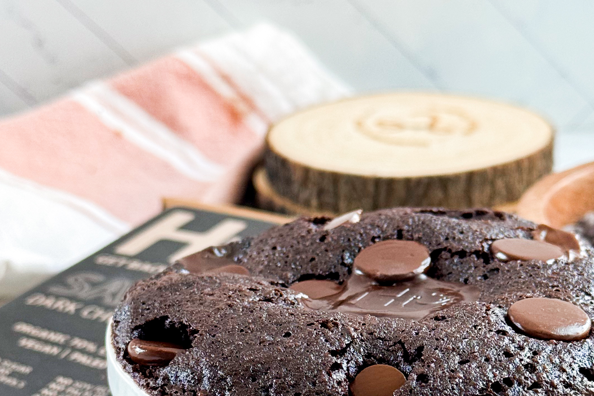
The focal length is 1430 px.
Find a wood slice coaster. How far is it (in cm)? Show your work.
Location: (407, 153)
Endpoints: (264, 162), (551, 146)
Size in pixels = √((551 - 264)² + (162 - 146)²) = 287 px
Physical size ≈ 9.1 cm
Depth = focal length · physical size / size in pixels = 1430 · 9.1 / 287 = 45.3 cm
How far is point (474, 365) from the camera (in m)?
0.243
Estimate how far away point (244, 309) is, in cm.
25.6
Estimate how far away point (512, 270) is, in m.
0.273
